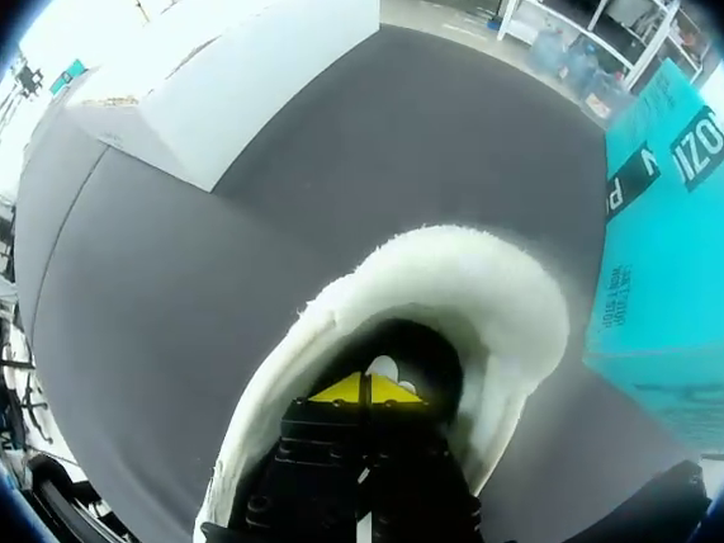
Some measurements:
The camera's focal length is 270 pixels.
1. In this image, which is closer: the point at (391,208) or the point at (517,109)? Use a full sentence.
Comparing the point at (391,208) with the point at (517,109), the nearer to the camera is the point at (391,208).
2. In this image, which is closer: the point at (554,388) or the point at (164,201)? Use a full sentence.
Comparing the point at (554,388) with the point at (164,201), the nearer to the camera is the point at (554,388).
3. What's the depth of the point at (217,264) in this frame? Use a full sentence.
In camera coordinates, the point at (217,264) has a depth of 0.160 m.
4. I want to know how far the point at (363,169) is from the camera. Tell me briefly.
The point at (363,169) sits 0.175 m from the camera.
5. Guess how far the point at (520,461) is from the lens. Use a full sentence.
Seen from the camera, the point at (520,461) lies at a depth of 0.120 m.
